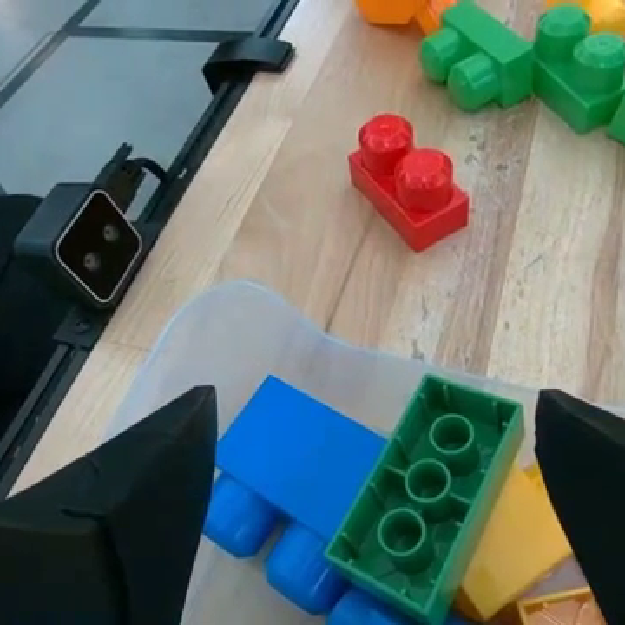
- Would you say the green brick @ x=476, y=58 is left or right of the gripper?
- Hmm, right.
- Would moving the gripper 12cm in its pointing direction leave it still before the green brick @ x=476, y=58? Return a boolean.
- true
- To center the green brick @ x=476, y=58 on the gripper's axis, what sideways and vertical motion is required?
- The gripper should go 6.9cm right and 8.0cm up.
